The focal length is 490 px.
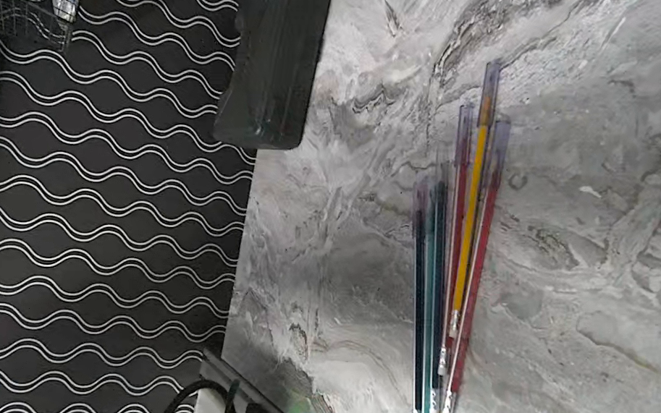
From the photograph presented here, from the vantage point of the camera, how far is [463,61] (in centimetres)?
41.9

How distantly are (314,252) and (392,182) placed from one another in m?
0.14

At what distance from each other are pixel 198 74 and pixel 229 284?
0.32 metres

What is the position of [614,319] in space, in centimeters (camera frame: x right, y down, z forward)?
(15.6, 5.9, 27.9)

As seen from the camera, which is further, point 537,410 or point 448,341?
point 448,341

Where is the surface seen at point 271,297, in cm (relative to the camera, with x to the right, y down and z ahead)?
(-7.9, 11.1, 62.1)

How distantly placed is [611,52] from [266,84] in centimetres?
38.9

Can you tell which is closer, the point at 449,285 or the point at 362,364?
the point at 449,285

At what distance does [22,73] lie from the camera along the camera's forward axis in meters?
0.63

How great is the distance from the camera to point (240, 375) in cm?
64.8

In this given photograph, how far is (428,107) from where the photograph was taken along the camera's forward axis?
443mm

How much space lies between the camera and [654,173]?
0.28m

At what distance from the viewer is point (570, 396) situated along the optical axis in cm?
28.9

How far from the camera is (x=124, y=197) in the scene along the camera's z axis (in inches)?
27.66

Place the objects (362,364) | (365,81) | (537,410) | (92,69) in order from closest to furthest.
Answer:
(537,410) < (362,364) < (365,81) < (92,69)

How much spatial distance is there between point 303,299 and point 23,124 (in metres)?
0.44

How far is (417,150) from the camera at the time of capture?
0.44 m

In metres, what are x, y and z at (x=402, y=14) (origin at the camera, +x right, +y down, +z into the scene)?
(0.070, -0.178, 0.502)

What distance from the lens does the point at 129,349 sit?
0.70 m

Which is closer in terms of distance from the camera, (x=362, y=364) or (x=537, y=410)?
(x=537, y=410)

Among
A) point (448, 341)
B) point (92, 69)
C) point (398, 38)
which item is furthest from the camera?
point (92, 69)

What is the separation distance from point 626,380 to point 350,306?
0.26m

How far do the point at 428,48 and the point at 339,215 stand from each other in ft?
0.58
